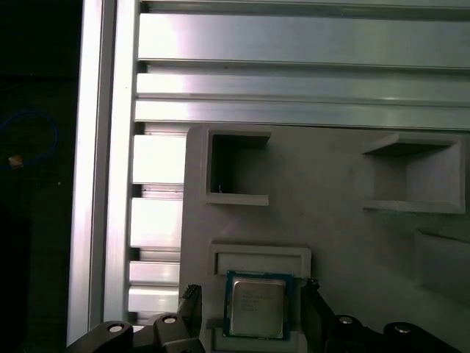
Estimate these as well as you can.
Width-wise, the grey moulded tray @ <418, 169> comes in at 4.7 cm.
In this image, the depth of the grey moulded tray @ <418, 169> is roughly 16.2 cm.
